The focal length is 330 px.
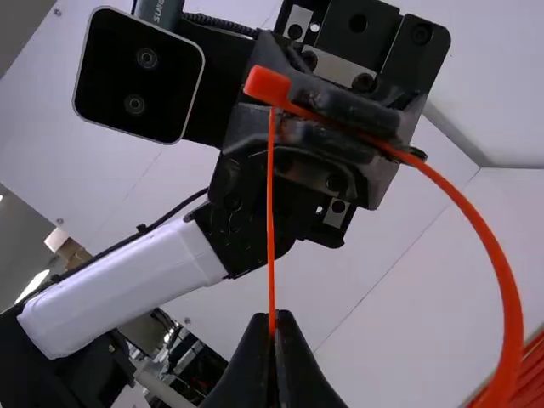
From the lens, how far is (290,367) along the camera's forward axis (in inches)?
2.46

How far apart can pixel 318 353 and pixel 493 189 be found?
551 millimetres

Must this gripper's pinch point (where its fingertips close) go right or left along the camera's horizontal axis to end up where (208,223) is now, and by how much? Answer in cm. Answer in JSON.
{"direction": "left", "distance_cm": 4.5}

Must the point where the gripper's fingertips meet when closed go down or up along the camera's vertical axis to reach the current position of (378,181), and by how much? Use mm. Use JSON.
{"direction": "up", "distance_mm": 42}

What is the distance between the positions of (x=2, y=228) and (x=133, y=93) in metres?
3.735

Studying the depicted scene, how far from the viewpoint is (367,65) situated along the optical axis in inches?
5.10

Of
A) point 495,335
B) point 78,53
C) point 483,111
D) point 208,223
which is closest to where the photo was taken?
point 208,223

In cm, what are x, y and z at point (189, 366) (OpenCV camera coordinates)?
(-45.1, 85.3, 177.9)

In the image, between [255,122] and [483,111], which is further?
[483,111]

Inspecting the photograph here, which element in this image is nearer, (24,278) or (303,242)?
(303,242)

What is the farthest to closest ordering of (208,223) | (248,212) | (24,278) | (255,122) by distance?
1. (24,278)
2. (208,223)
3. (248,212)
4. (255,122)

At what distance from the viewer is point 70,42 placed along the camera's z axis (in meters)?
0.748

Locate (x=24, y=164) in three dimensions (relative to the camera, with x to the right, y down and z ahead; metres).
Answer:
(-0.592, -0.103, 0.784)

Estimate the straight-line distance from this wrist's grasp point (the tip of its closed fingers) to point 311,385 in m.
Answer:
0.038

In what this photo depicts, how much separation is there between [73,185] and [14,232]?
2.984 metres

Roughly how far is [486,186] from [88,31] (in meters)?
0.814

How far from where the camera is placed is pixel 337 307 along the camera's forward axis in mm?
838

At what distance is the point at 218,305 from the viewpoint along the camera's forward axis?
840 mm

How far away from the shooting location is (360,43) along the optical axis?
0.128 m

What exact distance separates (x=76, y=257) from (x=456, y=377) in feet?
9.631

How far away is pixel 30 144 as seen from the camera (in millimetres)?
778

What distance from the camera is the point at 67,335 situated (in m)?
0.271

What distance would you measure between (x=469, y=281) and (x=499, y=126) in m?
0.320

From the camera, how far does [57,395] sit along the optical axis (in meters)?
0.267

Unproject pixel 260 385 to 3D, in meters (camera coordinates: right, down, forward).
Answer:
(-0.002, 0.031, 0.058)

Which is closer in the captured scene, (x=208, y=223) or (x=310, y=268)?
(x=208, y=223)

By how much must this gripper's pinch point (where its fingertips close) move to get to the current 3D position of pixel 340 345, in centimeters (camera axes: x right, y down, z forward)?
(15.5, 28.4, 67.5)
